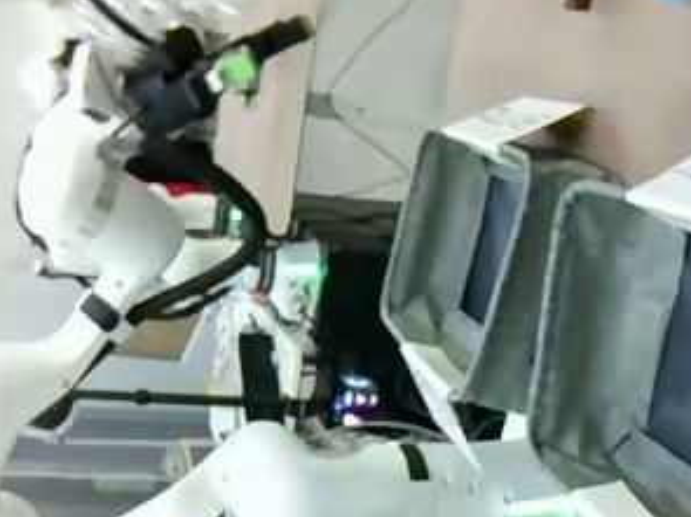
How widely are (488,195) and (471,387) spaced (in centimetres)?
28.0

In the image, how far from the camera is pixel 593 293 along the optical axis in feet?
2.06

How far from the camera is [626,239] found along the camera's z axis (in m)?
0.62

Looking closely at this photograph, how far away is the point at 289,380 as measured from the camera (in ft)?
6.46

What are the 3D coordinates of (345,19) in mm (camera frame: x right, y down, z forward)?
(-10, -821, 2871)

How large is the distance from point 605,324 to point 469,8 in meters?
0.55

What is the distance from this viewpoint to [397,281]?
961 millimetres

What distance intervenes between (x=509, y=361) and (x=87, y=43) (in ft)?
1.61

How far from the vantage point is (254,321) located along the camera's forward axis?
7.102 ft

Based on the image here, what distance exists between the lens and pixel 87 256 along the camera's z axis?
2.732ft

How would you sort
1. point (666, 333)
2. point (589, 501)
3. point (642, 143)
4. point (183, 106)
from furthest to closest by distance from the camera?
point (183, 106), point (642, 143), point (666, 333), point (589, 501)

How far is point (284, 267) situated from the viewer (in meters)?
2.08

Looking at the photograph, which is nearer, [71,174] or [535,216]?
[535,216]

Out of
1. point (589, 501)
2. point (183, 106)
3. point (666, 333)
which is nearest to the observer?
point (589, 501)

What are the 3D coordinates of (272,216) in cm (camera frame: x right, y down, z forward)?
(-17.2, -10.0, 202.1)

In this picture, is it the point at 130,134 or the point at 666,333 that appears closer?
the point at 666,333

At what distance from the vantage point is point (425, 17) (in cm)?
293.8

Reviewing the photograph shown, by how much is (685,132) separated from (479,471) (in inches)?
18.96

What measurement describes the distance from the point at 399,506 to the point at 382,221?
1.66 metres

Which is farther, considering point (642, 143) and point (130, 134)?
point (130, 134)

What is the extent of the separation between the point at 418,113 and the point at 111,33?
2.32 m

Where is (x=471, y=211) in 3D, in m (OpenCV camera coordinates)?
(0.138, -0.052, 0.931)

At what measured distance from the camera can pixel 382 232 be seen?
91.92 inches
